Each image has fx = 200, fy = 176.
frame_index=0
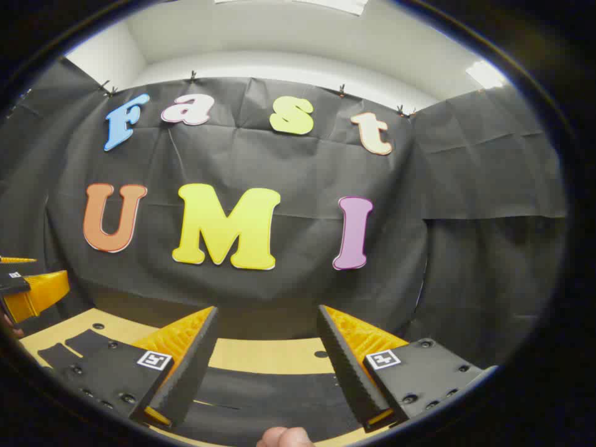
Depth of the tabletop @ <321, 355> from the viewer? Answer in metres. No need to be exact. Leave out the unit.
0.57
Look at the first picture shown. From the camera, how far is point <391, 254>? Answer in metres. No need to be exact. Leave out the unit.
0.84
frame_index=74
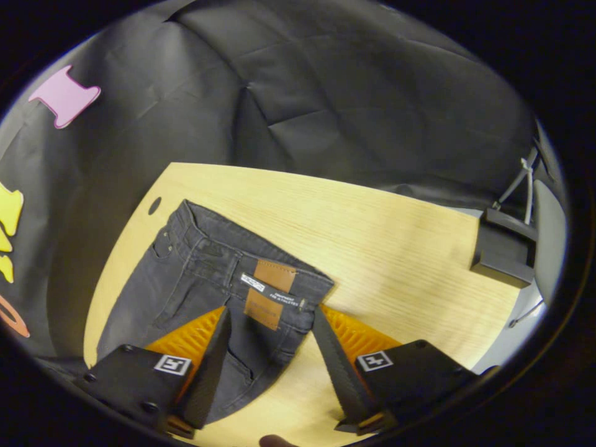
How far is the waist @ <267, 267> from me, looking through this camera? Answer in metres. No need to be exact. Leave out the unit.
0.18
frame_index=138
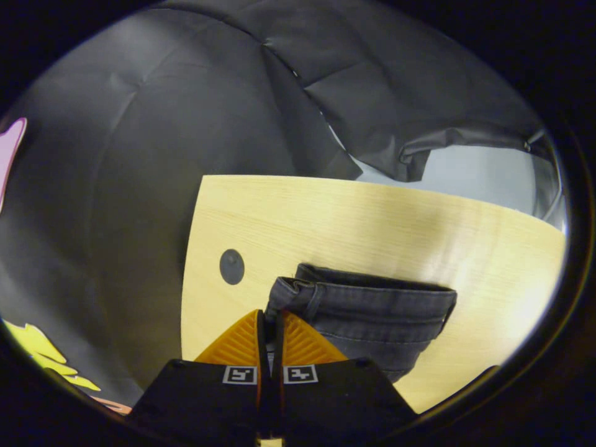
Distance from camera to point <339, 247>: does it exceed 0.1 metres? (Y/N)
Y
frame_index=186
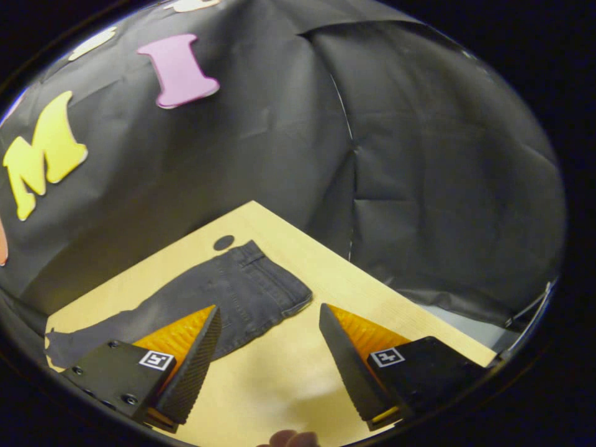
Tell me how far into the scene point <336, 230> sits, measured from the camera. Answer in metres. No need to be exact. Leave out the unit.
0.80
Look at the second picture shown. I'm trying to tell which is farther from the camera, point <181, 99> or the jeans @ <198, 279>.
point <181, 99>
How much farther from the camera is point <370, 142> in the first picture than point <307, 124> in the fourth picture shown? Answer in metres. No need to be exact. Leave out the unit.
0.38
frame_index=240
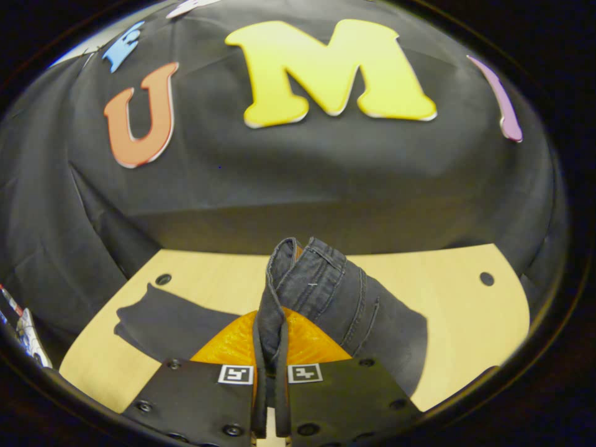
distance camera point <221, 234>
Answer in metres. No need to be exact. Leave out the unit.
0.48
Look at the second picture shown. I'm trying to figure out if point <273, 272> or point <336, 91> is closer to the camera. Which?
point <273, 272>
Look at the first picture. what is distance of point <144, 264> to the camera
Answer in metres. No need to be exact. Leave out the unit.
0.52
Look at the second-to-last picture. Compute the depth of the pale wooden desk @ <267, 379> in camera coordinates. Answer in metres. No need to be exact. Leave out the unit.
0.15
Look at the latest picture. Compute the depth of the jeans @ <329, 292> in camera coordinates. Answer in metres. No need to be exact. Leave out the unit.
0.16
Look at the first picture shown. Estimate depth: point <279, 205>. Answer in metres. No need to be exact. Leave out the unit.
0.70
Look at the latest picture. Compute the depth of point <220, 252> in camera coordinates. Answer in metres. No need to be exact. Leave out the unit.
0.54
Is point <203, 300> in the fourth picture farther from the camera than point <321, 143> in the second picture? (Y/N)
N
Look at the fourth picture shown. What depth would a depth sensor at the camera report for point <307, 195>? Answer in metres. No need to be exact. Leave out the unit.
0.62
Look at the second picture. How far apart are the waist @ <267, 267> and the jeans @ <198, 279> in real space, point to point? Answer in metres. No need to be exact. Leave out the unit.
0.10
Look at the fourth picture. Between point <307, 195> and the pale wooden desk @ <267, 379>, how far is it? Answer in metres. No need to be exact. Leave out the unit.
0.55
